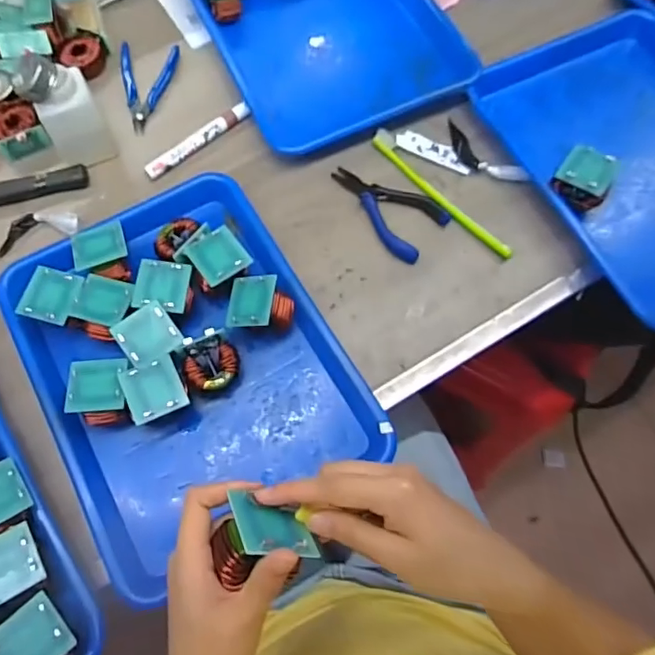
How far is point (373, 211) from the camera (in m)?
0.535
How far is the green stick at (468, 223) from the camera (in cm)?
53.8
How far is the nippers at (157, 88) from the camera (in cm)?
59.5
